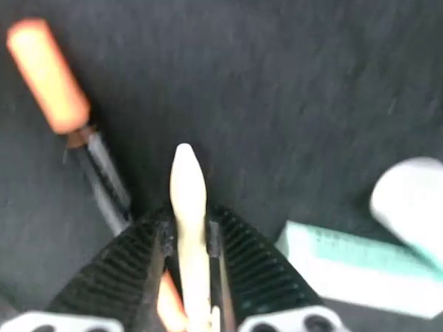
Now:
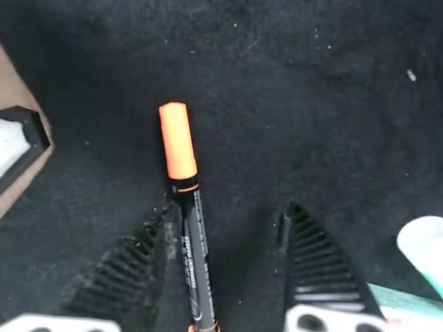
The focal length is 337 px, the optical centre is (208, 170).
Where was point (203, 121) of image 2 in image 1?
[94, 46]
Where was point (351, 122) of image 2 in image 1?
[305, 35]
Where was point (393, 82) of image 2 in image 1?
out of view
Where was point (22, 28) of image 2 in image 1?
out of view
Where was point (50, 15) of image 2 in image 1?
out of view
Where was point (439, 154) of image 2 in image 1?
out of view
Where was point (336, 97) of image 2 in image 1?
out of view
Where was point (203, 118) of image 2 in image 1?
[93, 42]
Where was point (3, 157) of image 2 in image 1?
out of view
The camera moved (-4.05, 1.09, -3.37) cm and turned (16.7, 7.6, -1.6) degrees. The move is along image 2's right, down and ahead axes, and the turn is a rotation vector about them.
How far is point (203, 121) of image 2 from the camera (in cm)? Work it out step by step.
Same point in image 1: (94, 46)
Lens distortion: small
With the camera's turn undone = (94, 46) rotated by (-16.7, -7.6, 1.6) degrees = (53, 142)
Shift in x = 53 − 203 = -150 px
Pixels from centre = 53 − 208 = -155 px
Depth = (focal length × move right − pixels from centre × move ahead) ÷ shift = (337 × (-4.05) − (-155) × (-3.37)) ÷ (-150) = (-1364.85 − 522.35) ÷ (-150) = -1887.2 ÷ (-150) = 12.6 cm
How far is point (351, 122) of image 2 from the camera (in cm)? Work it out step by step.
Same point in image 1: (305, 35)
Lens distortion: small
With the camera's turn undone = (305, 35) rotated by (-16.7, -7.6, 1.6) degrees = (255, 144)
Shift in x = 255 − 351 = -96 px
Pixels from centre = 255 − 208 = 47 px
Depth = (focal length × move right − pixels from centre × move ahead) ÷ shift = (337 × (-4.05) − 47 × (-3.37)) ÷ (-96) = (-1364.85 − (-158.39)) ÷ (-96) = -1206.46 ÷ (-96) = 12.6 cm
